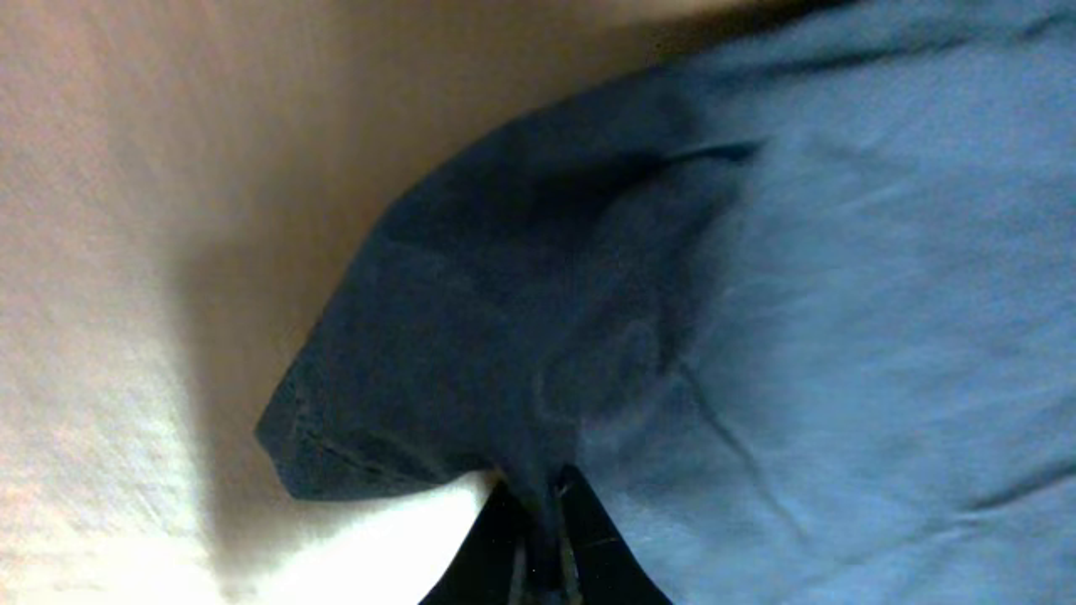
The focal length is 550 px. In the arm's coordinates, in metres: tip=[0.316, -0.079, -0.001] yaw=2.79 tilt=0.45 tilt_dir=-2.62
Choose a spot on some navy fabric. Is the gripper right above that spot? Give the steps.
Navy fabric: pixel (715, 293)
Going straight down, the gripper lands at: (518, 467)
Error right in the image: about 0.041 m
Error up in the image: about 0.034 m
Image right, in the arm's axes = (cos(yaw), sin(yaw)) = (cos(2.79), sin(2.79)) = (-0.939, 0.344)
Image up, in the arm's axes = (-sin(yaw), cos(yaw)) = (-0.344, -0.939)
Move = error right * image right + error up * image up = 0.041 * (-0.939, 0.344) + 0.034 * (-0.344, -0.939) = (-0.050, -0.018) m
Goal = tip + move = (0.316, -0.079) + (-0.050, -0.018) = (0.266, -0.097) m
Length of the move = sqrt((-0.050)^2 + (-0.018)^2) = 0.053 m
Lined up (within 0.02 m)? 0.053 >= 0.02, so no
